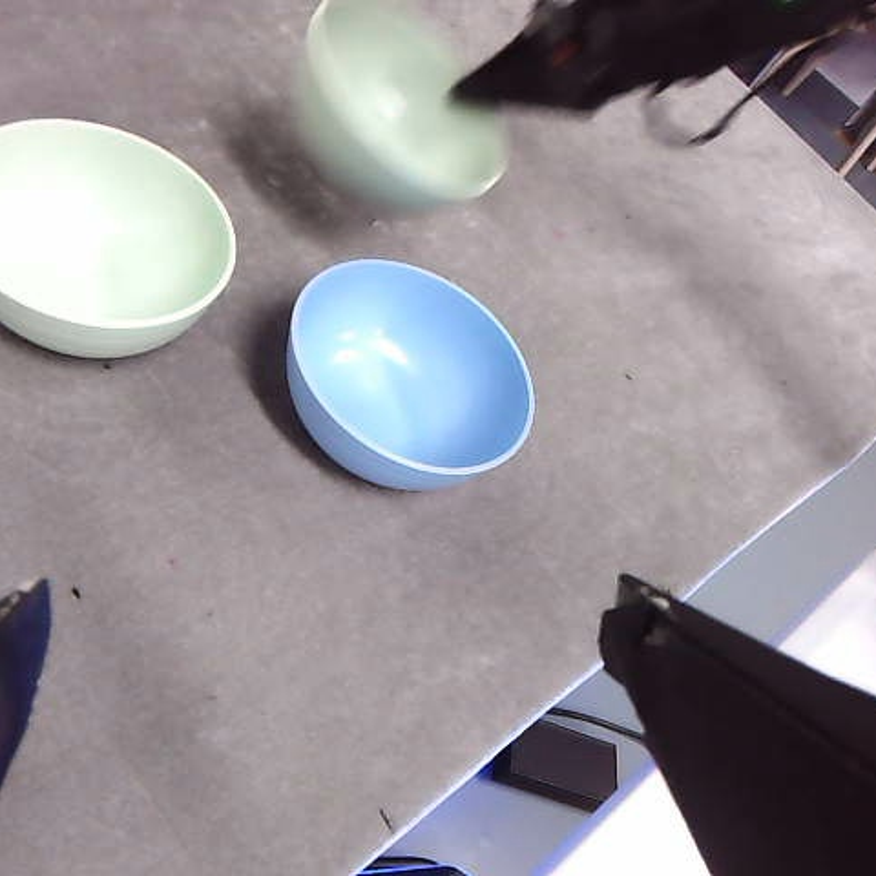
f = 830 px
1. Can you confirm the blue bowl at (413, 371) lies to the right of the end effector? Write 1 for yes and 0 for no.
1
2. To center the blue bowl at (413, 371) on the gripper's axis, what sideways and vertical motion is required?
Right: 4.7 centimeters, down: 6.1 centimeters.
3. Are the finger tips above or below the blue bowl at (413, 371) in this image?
Below.
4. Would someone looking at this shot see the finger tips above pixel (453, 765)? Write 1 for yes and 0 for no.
1.
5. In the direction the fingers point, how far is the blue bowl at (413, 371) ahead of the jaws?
Approximately 35.5 centimeters.
